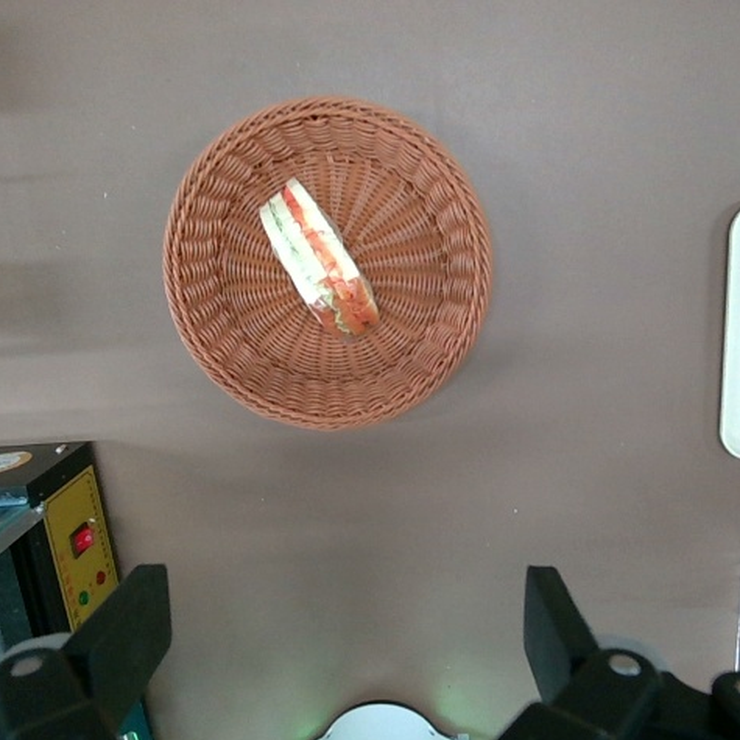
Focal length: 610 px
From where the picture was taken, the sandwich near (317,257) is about 49 cm away.
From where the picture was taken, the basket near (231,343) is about 59 cm away.
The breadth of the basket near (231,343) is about 29 cm.
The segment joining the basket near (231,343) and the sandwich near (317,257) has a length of 15 cm.
